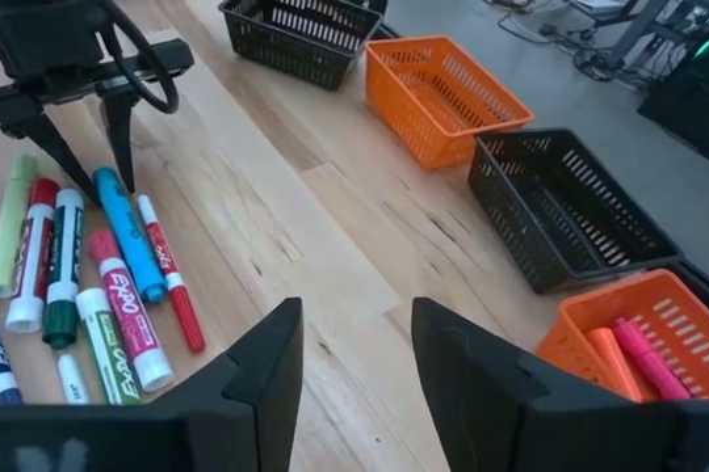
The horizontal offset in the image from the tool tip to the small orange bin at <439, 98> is 5 inches right.
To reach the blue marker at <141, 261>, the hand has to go left.
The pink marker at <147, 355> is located 7 inches from the end effector's fingertips.
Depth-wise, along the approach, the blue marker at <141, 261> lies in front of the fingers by 7 inches.
